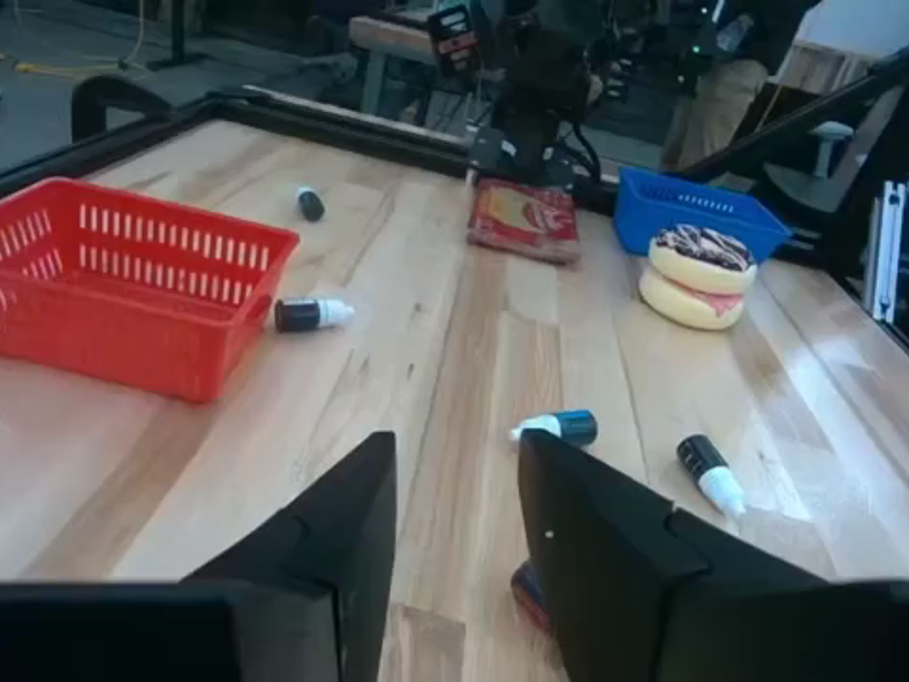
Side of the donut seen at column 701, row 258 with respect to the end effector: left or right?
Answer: Right.
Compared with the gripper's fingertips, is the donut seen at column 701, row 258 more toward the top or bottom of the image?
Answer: Top.
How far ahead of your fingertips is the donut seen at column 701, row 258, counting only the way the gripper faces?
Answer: ~37.2 centimeters.
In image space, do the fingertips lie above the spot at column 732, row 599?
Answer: Yes.
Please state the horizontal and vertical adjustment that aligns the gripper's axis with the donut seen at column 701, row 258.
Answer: Right: 21.5 centimeters, down: 4.2 centimeters.
